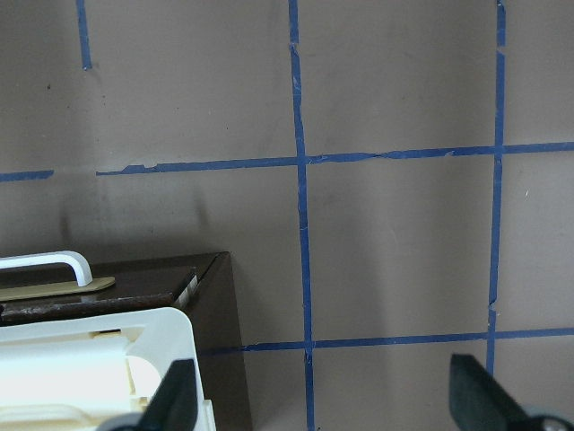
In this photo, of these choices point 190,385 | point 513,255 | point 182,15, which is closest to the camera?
point 190,385

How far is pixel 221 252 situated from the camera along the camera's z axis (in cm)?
51.9

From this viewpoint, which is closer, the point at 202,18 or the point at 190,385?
the point at 190,385

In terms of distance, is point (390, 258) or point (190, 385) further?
point (390, 258)

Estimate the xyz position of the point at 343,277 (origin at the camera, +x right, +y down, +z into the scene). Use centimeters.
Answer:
(6.6, 8.3, 52.8)

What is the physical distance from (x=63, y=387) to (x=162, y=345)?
6.3 cm

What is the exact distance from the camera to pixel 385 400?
556mm

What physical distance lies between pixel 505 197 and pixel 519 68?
0.153m

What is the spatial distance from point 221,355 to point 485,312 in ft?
1.122

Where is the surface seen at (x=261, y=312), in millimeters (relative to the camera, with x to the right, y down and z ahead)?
(-40, 130, 536)

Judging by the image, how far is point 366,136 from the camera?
1.636 ft

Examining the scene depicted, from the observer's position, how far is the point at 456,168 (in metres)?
0.504

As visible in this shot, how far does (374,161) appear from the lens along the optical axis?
1.652 ft

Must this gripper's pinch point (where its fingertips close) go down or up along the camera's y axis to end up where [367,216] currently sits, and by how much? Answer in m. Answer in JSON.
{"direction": "up", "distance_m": 0.055}

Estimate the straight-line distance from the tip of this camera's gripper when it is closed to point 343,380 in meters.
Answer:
0.428

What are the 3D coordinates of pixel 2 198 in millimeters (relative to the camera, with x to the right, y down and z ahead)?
(-361, -17, 513)

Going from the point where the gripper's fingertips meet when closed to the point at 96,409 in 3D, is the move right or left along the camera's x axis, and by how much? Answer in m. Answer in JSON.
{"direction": "left", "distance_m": 0.133}

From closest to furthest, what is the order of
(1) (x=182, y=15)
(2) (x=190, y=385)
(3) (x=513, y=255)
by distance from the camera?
(2) (x=190, y=385) → (1) (x=182, y=15) → (3) (x=513, y=255)

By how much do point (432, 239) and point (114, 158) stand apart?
1.329 feet

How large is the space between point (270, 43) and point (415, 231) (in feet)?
0.938

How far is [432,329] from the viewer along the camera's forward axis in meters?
0.539

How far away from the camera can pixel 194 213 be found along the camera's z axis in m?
0.515

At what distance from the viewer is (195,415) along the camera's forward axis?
5.69 inches

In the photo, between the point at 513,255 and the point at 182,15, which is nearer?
the point at 182,15

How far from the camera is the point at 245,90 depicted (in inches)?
19.30

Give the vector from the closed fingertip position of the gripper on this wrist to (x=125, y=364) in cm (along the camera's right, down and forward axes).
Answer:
(-11.2, 3.1, 9.1)

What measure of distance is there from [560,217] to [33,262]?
59.6 cm
